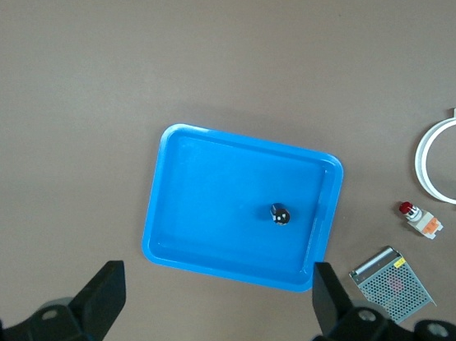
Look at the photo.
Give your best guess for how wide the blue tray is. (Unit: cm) 33.3 cm
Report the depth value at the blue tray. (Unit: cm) 60.4 cm
